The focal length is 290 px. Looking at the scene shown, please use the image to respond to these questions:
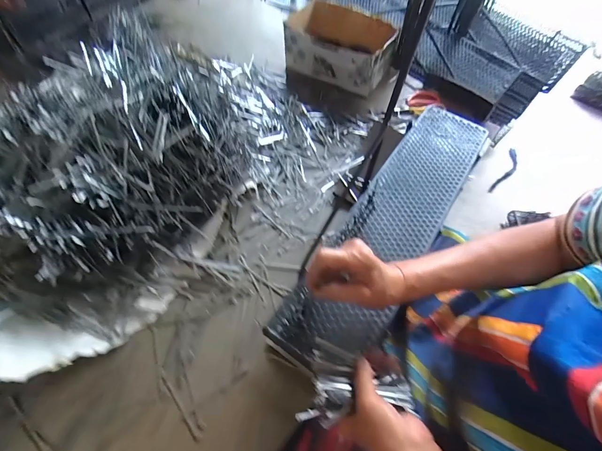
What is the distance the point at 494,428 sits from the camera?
27.4cm

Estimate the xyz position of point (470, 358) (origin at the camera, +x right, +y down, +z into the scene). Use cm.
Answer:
(20.1, 15.7, 34.5)

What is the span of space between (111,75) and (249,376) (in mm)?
781

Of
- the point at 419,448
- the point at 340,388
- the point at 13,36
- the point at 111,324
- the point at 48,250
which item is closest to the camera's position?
the point at 419,448

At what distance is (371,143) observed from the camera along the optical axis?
722 millimetres

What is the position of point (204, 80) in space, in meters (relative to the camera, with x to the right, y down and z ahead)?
(-0.256, -0.382, 0.769)

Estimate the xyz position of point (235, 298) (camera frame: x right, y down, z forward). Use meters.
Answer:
(-0.114, 0.129, 0.512)

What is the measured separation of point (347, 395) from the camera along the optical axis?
1.072ft

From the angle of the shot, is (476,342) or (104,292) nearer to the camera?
(476,342)

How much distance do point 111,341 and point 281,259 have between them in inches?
12.02

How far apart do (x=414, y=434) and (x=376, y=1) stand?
1223 mm

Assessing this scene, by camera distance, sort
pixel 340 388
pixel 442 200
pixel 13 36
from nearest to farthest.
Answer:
pixel 340 388 → pixel 442 200 → pixel 13 36

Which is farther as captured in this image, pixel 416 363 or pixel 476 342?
pixel 416 363

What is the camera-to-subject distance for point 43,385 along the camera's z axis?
44.4 centimetres

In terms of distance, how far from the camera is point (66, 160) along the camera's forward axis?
43.8 cm

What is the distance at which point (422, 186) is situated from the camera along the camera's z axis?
0.552m

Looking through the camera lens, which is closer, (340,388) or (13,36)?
(340,388)

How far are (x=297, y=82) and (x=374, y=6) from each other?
1.591 feet

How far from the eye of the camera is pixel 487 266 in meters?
0.349

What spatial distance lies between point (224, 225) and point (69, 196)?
24.8cm

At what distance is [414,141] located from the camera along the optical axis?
24.28 inches

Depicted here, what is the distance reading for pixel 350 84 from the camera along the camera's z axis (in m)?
0.802

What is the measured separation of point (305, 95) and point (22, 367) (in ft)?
2.660
